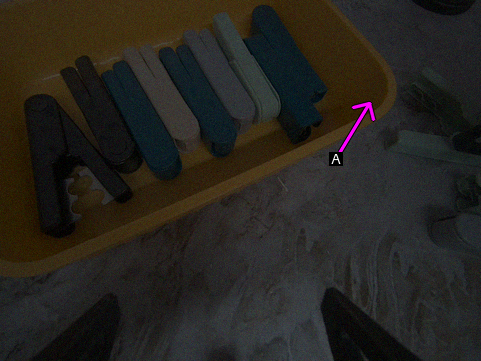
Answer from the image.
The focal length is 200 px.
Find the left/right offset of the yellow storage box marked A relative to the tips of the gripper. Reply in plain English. It's 5.7 inches right.
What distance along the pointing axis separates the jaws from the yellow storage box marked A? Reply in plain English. The yellow storage box marked A: 5.6 inches.
